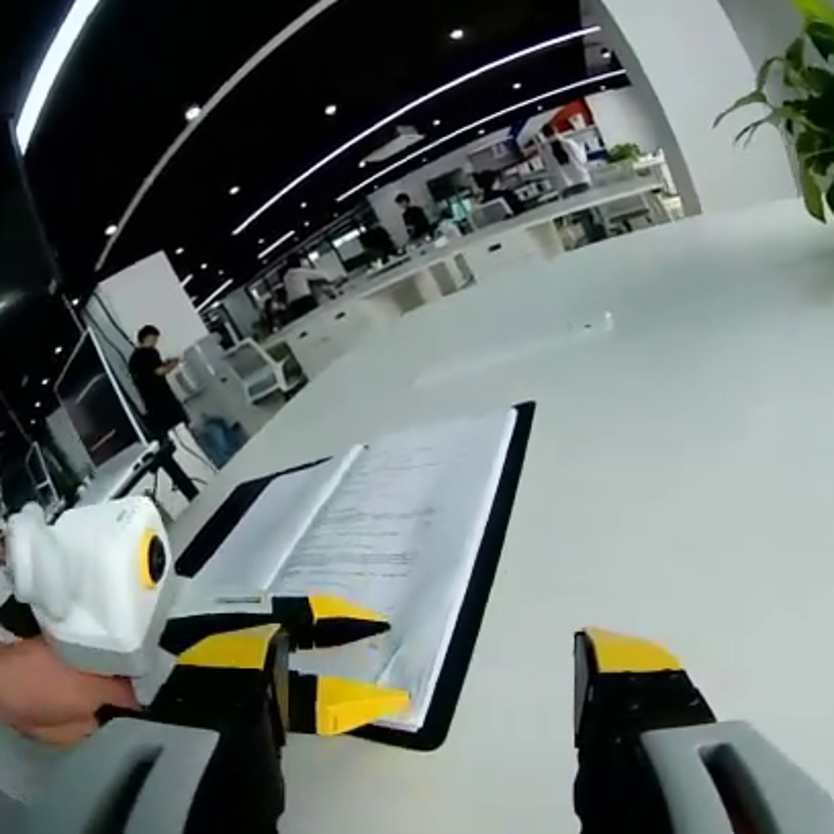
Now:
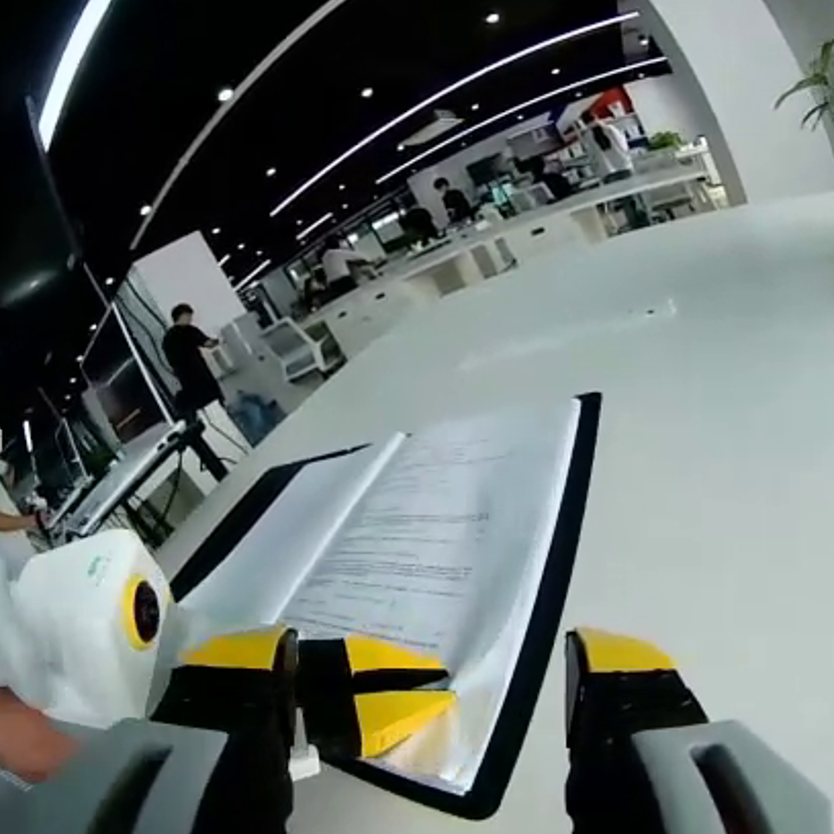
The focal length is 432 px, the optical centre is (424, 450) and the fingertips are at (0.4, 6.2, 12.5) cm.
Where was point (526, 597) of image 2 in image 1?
[462, 577]
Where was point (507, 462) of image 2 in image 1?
[451, 466]
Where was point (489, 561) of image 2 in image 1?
[433, 549]
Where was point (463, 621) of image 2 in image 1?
[410, 596]
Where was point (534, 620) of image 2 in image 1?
[468, 594]
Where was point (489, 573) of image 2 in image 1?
[432, 559]
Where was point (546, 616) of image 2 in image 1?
[477, 591]
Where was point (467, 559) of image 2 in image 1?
[414, 547]
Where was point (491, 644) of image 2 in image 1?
[433, 615]
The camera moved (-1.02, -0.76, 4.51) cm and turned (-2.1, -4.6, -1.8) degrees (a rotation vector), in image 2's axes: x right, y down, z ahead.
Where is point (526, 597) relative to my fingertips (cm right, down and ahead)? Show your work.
Same point in image 1: (462, 577)
Lens distortion: too large to triangulate
Estimated depth: about 20.6 cm
Right of the camera: about 5.2 cm
Down from the camera: about 7.5 cm
From the fingertips = (right, down, depth) - fingertips = (5.2, 7.5, 20.6) - (0.4, 6.2, 12.5) = (4.8, 1.3, 8.1) cm
Between the fingers? no
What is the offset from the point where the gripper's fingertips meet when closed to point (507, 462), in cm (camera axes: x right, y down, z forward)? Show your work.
Same point in image 1: (451, 466)
Lens distortion: too large to triangulate
Estimated depth: about 31.5 cm
Right of the camera: about 6.2 cm
Down from the camera: about 0.9 cm
From the fingertips = (right, down, depth) - fingertips = (6.2, 0.9, 31.5) - (0.4, 6.2, 12.5) = (5.8, -5.3, 19.0) cm
Between the fingers? no
